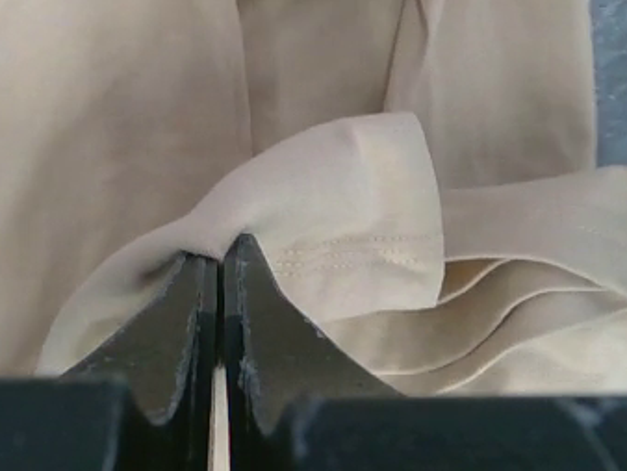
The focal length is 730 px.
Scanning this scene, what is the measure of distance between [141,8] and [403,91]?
10.5cm

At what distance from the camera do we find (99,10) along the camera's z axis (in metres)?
0.237

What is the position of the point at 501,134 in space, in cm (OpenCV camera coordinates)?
(7.5, -4.1, 30.0)

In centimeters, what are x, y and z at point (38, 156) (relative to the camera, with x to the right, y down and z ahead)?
(-9.2, -2.6, 23.4)

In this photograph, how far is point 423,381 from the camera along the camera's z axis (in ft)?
0.775

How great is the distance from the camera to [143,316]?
99mm

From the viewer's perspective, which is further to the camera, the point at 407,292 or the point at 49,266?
the point at 49,266

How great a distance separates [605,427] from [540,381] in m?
0.226

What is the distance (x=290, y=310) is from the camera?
10.2 centimetres

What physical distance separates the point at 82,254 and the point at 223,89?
2.97 inches

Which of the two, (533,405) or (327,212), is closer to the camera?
(533,405)

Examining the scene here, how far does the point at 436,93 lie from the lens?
29.0 cm

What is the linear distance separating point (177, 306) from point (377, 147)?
0.318 feet

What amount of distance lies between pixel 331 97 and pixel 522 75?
0.084 m

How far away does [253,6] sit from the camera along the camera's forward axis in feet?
0.837

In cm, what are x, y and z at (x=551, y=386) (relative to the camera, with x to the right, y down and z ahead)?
(7.7, 4.9, 25.3)

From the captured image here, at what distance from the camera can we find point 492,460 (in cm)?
3.4

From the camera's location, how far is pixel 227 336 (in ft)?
0.317

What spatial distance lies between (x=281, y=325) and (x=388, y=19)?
205mm

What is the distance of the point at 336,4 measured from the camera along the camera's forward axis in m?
0.266

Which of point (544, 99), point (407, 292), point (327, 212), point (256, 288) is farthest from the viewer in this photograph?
point (544, 99)

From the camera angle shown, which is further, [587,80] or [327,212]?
[587,80]

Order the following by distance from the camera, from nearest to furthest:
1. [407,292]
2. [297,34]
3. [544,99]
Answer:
[407,292] → [297,34] → [544,99]
